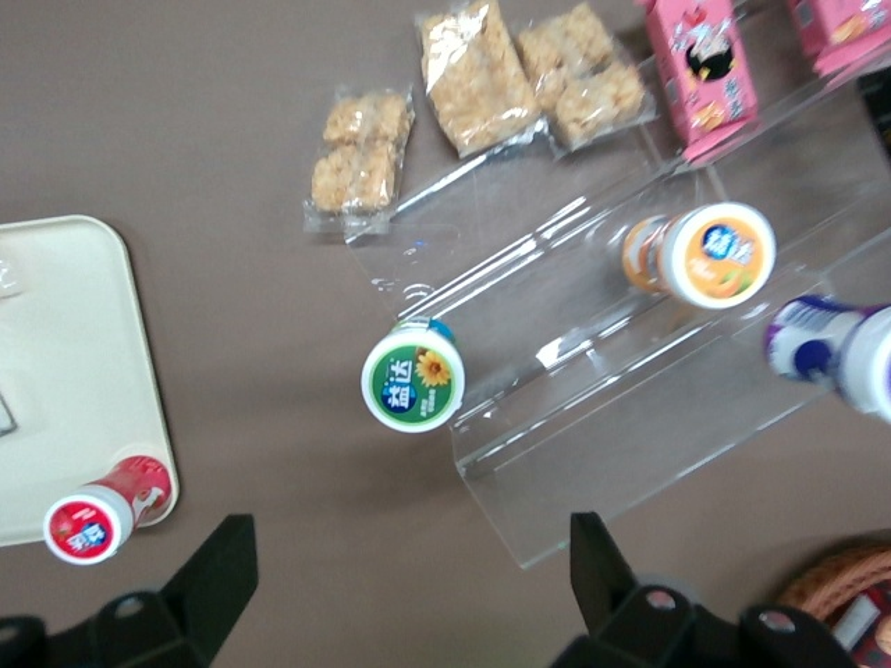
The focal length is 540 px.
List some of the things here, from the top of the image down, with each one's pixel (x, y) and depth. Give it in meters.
pink snack package: [702, 66], 0.362 m
purple labeled bottle: [815, 338], 0.267 m
white tray: [77, 376], 0.452 m
red bottle white cap: [89, 525], 0.384 m
brown wicker basket: [836, 581], 0.436 m

